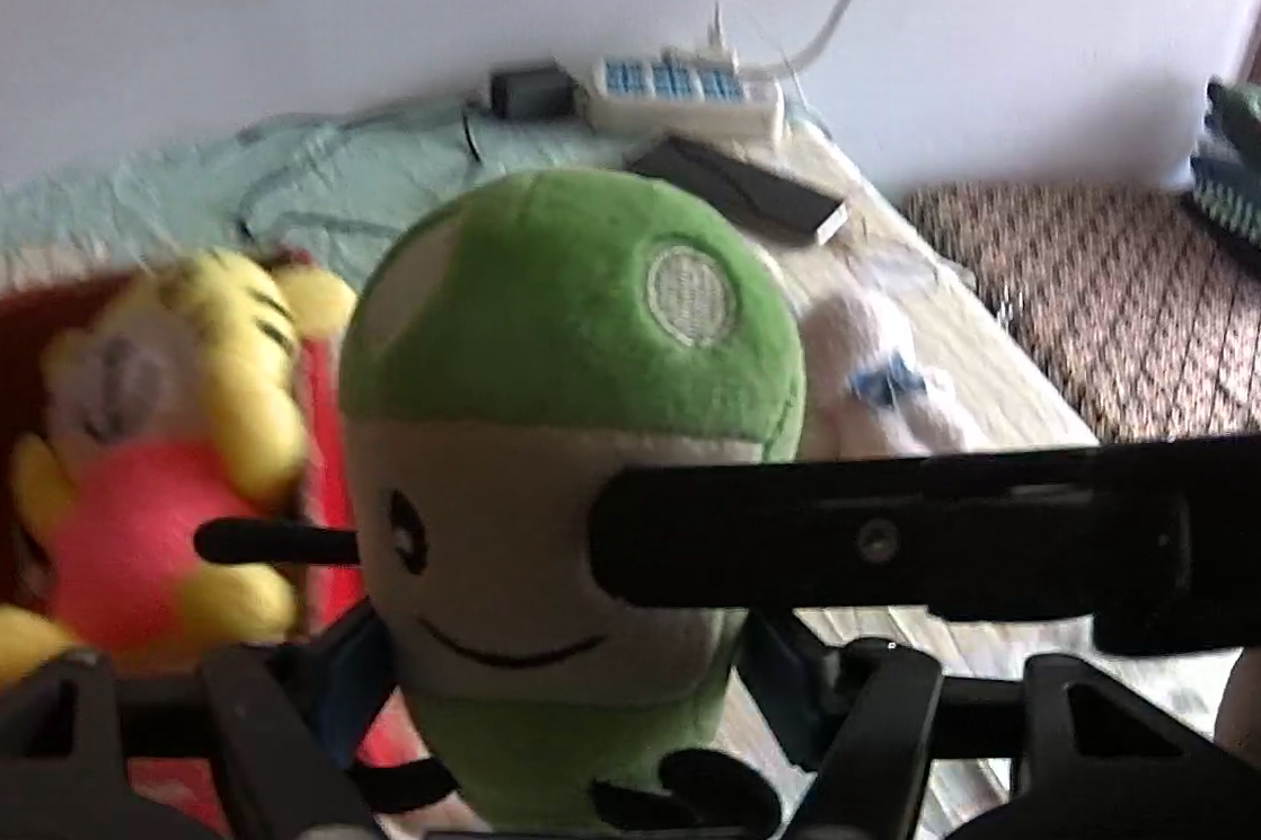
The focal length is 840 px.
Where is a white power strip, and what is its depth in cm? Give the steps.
Position in the image: (628, 94)
Edges: (583, 87), (783, 111)
Span in the image = √((783 - 583)² + (111 - 87)²) = 201 px
True span ≈ 16.8 cm
Distance from the camera = focal length · true span / span in the image = 840 · 16.8 / 201 = 70.2 cm
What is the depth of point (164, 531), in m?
0.227
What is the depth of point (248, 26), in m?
0.614
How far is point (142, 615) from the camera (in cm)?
21.5
